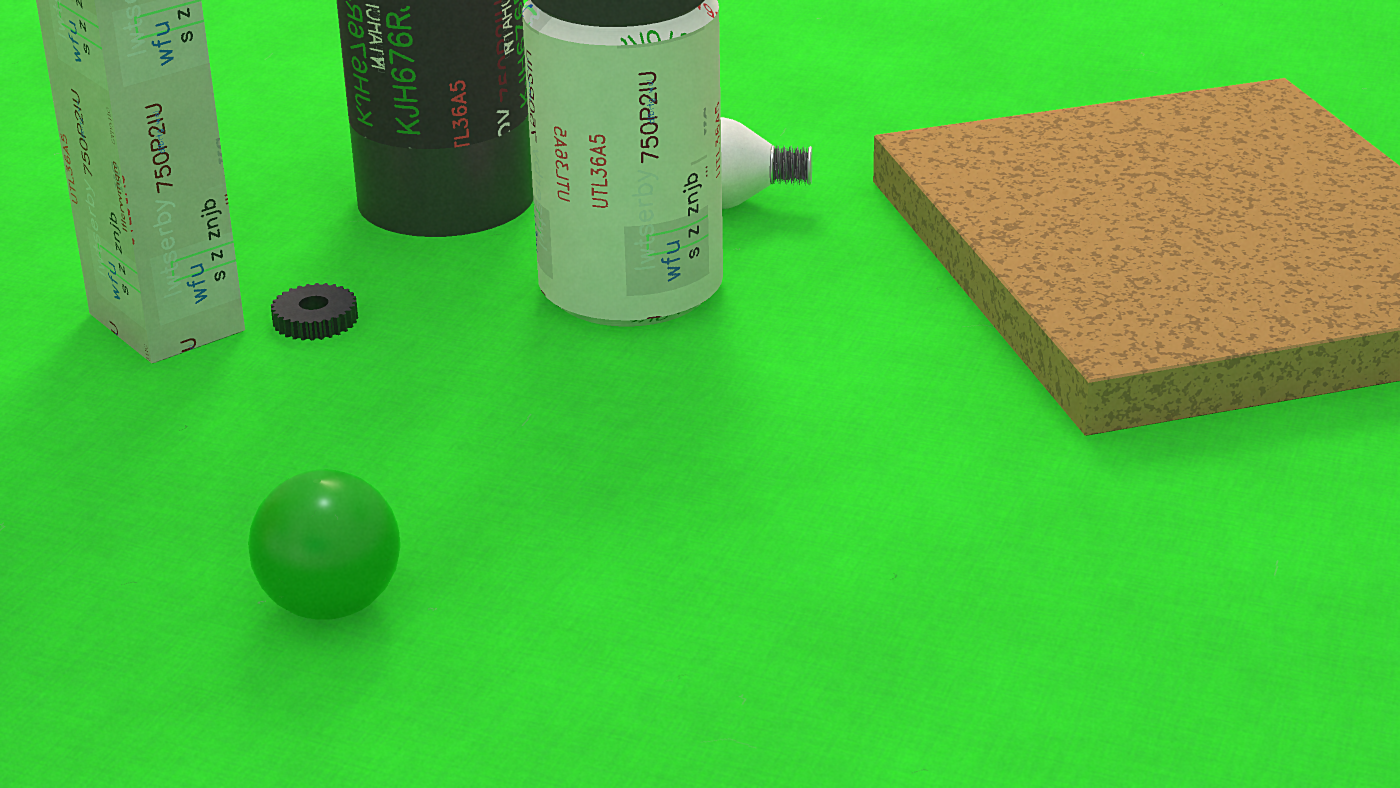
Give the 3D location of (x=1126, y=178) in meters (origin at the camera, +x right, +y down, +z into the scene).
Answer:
(0.174, -0.088, 0.959)

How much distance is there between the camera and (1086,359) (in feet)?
2.728

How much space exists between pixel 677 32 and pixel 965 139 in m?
0.191

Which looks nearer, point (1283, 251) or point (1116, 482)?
point (1116, 482)

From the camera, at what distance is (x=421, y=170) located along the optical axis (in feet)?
3.153

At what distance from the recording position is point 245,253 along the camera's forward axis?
38.05 inches

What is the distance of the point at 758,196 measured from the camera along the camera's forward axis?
3.294 feet

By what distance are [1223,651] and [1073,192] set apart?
27.8 cm

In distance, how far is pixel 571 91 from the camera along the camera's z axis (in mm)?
855

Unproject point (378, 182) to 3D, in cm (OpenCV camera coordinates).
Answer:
(-13.3, -8.8, 97.3)

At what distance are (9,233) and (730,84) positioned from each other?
33.7 cm

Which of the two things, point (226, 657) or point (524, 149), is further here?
point (524, 149)

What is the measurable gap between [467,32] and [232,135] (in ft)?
0.597

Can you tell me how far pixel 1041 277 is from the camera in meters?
0.886

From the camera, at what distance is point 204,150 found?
0.865 m

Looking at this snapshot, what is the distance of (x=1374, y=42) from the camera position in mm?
1139

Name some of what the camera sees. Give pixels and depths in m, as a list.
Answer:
- ball (324, 544): 0.715 m
- box (1167, 247): 0.905 m

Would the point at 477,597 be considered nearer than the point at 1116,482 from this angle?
Yes
